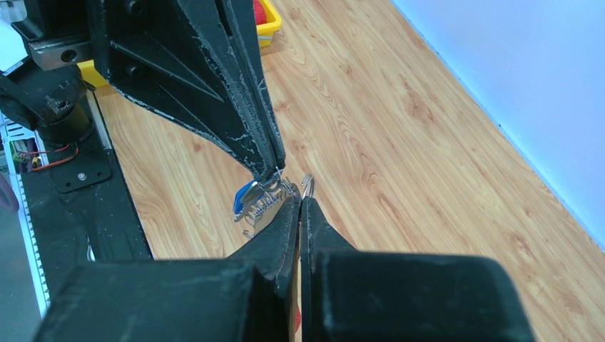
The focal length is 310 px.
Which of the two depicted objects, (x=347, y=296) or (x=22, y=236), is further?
(x=22, y=236)

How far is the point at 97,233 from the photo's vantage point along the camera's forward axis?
0.412m

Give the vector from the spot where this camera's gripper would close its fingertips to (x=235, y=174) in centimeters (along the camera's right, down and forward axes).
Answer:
(-9.7, -0.9, 34.1)

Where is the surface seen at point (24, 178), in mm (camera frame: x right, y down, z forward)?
(-385, 13, 423)

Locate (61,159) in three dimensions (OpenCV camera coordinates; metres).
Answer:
(-0.344, -0.013, 0.438)

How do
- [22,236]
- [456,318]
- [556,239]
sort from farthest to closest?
[556,239]
[22,236]
[456,318]

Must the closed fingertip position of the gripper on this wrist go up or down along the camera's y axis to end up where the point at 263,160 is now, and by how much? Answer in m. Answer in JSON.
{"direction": "up", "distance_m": 0.022}

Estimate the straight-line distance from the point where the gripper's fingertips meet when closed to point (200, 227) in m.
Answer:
0.333

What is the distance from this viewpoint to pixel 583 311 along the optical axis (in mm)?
506

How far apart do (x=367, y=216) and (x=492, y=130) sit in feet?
1.222

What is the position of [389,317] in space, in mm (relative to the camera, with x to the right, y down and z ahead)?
(9, 15, 30)

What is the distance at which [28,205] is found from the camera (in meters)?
0.409

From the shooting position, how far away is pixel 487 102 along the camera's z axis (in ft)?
2.231

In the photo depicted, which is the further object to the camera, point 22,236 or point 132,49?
point 22,236

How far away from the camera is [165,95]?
137 mm

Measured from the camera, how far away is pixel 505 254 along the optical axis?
1.722ft

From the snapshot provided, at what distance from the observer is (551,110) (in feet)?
1.904

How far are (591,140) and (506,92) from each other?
0.170 meters

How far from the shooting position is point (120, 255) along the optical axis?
405 millimetres

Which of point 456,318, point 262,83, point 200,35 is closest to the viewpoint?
point 456,318

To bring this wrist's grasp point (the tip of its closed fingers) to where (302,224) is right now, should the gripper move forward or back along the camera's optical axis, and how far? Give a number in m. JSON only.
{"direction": "back", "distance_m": 0.041}

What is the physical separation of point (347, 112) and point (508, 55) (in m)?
0.352

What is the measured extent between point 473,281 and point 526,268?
2.083ft

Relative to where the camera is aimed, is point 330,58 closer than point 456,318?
No

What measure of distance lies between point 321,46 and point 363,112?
18.0 cm

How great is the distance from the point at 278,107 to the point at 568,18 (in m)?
0.517

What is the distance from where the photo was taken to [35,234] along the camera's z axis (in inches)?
15.57
